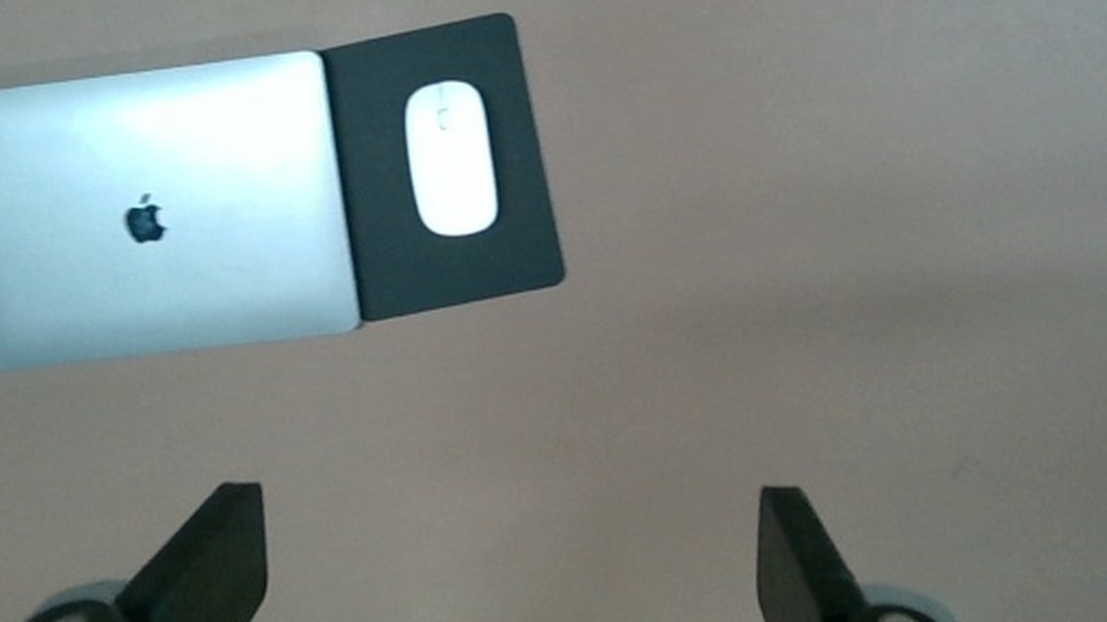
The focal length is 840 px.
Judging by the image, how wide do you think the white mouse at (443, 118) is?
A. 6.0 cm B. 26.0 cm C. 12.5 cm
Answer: A.
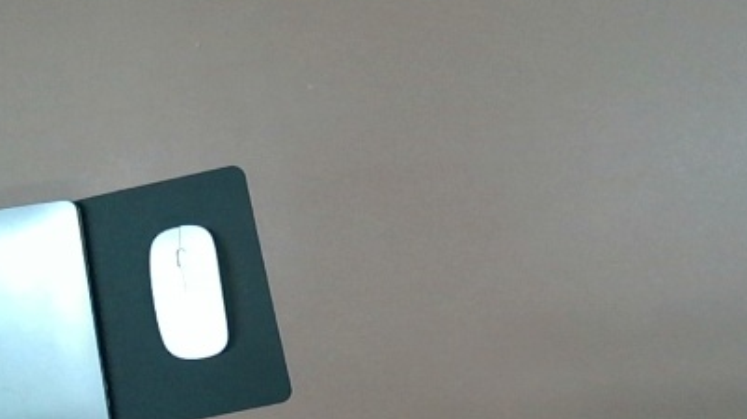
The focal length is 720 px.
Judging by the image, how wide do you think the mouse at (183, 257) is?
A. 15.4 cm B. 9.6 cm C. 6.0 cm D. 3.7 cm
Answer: C.
